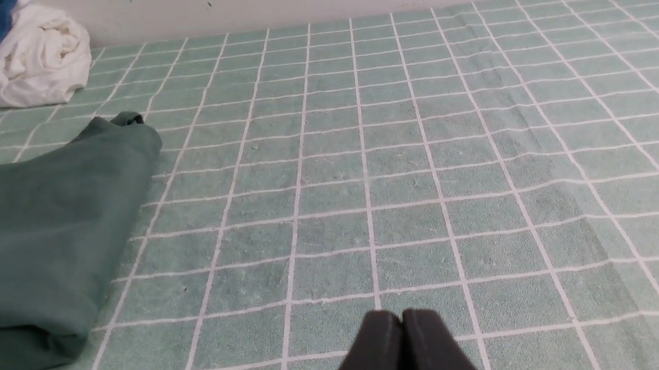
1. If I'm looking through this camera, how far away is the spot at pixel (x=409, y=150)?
475 mm.
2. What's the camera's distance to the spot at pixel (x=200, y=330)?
343 mm.
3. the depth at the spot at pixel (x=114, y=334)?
350 mm.
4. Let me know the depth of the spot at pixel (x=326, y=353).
315 mm.
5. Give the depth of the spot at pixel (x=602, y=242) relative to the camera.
352 mm.
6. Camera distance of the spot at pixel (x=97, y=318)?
346 mm.
